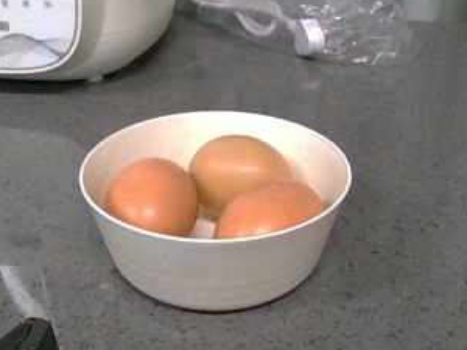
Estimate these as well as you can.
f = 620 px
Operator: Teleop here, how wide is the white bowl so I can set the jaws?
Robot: 9.7 cm
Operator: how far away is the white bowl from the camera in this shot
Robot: 24.1 cm
